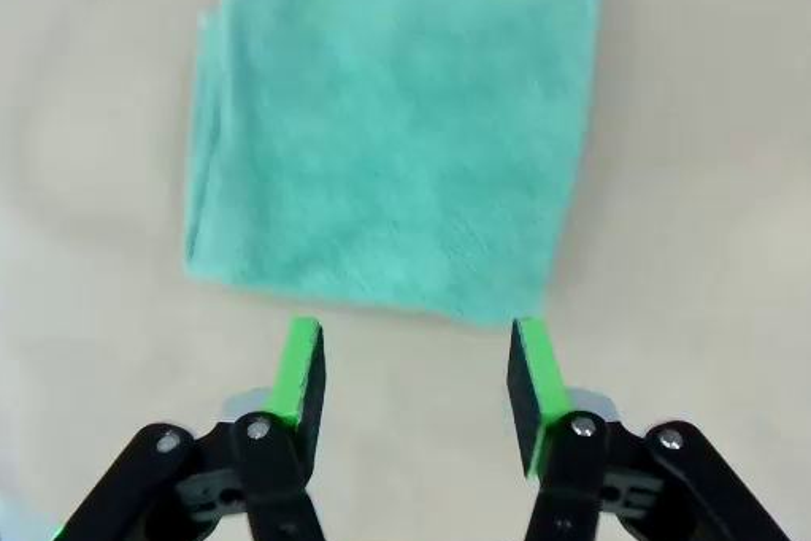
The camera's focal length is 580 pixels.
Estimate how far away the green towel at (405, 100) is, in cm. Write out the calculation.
Real size ≈ 18.4 cm
Edges: (197, 75), (585, 123)
Size in the image = √((585 − 197)² + (123 − 75)²) = 391 px
Depth = focal length × real size / size in the image = 580 × 18.4 / 391 = 27.3 cm
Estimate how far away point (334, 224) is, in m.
0.261
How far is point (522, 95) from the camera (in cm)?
24.9
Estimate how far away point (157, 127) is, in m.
0.282
